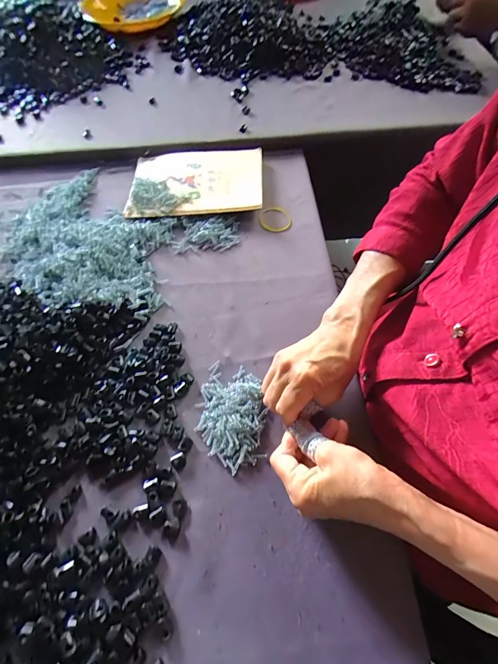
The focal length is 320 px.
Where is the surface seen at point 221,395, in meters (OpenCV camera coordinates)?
(-0.030, 0.069, 0.348)

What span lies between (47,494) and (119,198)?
43.8 centimetres

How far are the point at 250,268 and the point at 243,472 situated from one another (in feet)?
0.854

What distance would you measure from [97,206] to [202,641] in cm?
55.2

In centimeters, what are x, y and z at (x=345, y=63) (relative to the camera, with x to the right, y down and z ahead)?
(20.0, -55.7, 66.3)

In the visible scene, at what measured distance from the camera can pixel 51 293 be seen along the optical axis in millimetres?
406

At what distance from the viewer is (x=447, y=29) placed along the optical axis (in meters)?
0.715

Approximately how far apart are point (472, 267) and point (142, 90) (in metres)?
0.716

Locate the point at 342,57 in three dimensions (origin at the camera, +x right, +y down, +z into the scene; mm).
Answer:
(197, -580, 673)

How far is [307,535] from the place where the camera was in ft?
0.954

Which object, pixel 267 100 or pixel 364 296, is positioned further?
pixel 267 100

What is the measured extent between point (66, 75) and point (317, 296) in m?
0.697

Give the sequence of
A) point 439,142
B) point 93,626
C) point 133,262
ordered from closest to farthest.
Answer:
point 93,626
point 439,142
point 133,262

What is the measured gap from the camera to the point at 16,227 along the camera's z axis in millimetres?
488

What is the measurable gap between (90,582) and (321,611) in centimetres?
19.7

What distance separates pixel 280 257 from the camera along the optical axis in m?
0.450

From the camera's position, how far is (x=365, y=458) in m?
0.258

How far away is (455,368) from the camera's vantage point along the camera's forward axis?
25.1cm

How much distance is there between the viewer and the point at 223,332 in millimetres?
396

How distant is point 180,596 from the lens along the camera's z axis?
27.1 cm

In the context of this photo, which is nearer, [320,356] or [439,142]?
[320,356]

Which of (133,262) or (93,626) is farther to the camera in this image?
(133,262)

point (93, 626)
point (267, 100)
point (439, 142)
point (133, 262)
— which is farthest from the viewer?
point (267, 100)
